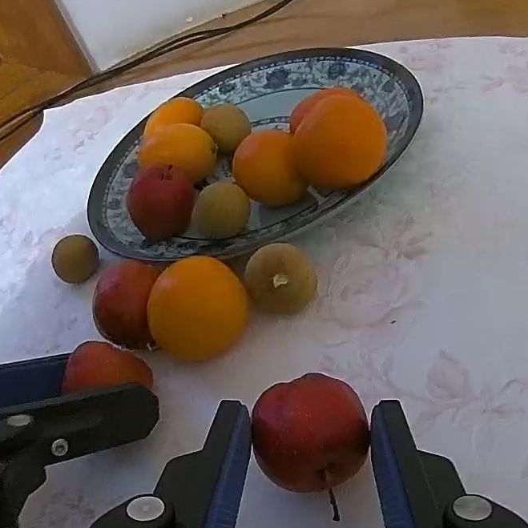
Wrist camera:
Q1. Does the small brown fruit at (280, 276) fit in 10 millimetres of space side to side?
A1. No

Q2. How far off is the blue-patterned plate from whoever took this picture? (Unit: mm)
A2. 286

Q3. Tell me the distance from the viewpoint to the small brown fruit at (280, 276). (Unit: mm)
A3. 164

